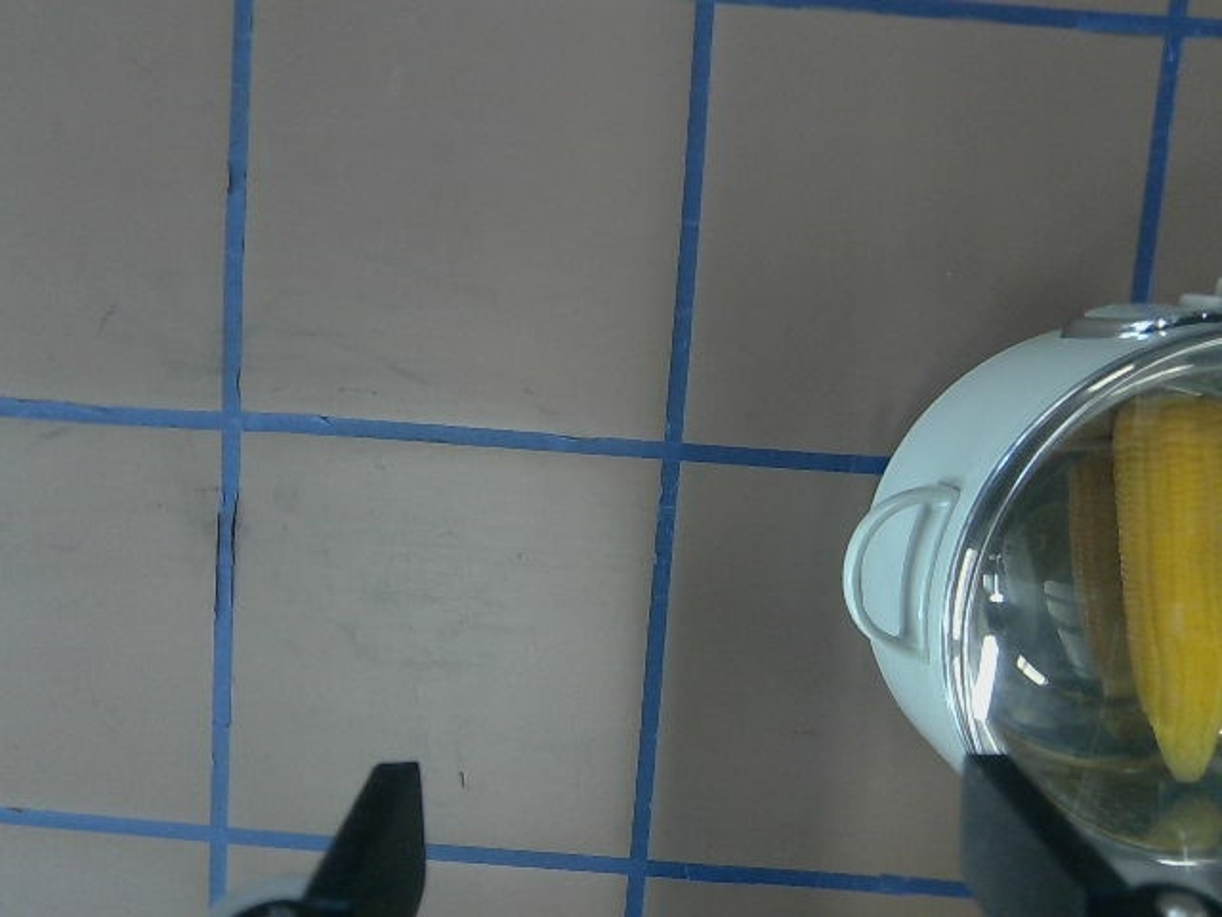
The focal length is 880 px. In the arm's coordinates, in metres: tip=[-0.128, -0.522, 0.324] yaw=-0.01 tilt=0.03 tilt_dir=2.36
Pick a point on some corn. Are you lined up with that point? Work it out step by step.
Corn: at (1169, 434)
Spot straight below the gripper: (651, 516)
Offset right in the image: about 0.225 m
Offset up in the image: about 0.048 m
Image right, in the arm's axes = (cos(yaw), sin(yaw)) = (cos(-0.01), sin(-0.01)) = (1.000, -0.010)
Image up, in the arm's axes = (-sin(yaw), cos(yaw)) = (0.010, 1.000)
Move = offset right * image right + offset up * image up = 0.225 * (1.000, -0.010) + 0.048 * (0.010, 1.000) = (0.225, 0.046) m
Target = tip + move = (-0.128, -0.522) + (0.225, 0.046) = (0.097, -0.476) m
Distance to move = sqrt(0.225^2 + 0.046^2) = 0.230 m
Lined up (within 0.02 m)? 0.230 >= 0.02, so no
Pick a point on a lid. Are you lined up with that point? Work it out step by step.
Lid: at (1083, 621)
Spot straight below the gripper: (651, 516)
Offset right in the image: about 0.214 m
Offset up in the image: about -0.048 m
Image right, in the arm's axes = (cos(yaw), sin(yaw)) = (cos(-0.01), sin(-0.01)) = (1.000, -0.010)
Image up, in the arm's axes = (-sin(yaw), cos(yaw)) = (0.010, 1.000)
Move = offset right * image right + offset up * image up = 0.214 * (1.000, -0.010) + (-0.048) * (0.010, 1.000) = (0.214, -0.050) m
Target = tip + move = (-0.128, -0.522) + (0.214, -0.050) = (0.086, -0.572) m
Distance to move = sqrt(0.214^2 + (-0.050)^2) = 0.220 m
Lined up (within 0.02 m)? 0.220 >= 0.02, so no
